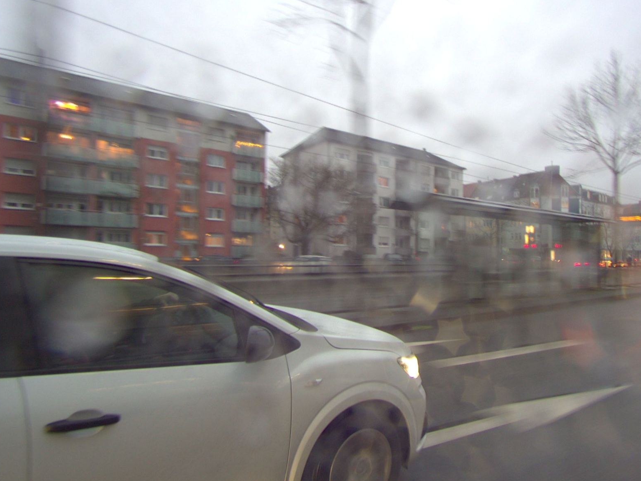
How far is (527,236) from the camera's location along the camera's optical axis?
36.4 ft

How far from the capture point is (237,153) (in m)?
44.9

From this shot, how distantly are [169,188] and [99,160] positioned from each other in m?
6.10

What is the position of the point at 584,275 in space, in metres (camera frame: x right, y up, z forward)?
(9.58, -1.21, 14.14)

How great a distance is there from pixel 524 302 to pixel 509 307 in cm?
79

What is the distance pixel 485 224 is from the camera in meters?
10.6

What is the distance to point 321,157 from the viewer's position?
50.8 metres

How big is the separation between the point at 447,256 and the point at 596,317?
389 centimetres

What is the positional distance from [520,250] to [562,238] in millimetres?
2298

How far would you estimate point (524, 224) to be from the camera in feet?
36.9

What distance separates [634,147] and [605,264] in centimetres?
419

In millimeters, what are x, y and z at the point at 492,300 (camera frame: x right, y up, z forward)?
(4159, -1401, 9578)

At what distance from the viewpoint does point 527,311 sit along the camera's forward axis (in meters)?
8.78

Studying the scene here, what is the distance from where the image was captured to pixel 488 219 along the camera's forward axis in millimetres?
10124

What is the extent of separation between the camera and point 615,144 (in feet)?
52.1

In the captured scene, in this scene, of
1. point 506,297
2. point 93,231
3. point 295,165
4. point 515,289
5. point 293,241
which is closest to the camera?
point 506,297

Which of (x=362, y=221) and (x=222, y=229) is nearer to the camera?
(x=362, y=221)

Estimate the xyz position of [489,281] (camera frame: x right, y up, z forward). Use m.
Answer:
(4.55, -1.06, 10.63)

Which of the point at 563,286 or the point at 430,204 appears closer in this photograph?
the point at 430,204

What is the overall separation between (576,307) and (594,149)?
33.7ft

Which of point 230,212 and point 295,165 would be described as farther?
point 295,165

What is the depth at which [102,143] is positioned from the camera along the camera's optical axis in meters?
36.7

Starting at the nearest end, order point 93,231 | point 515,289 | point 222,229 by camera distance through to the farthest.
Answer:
point 515,289 < point 93,231 < point 222,229
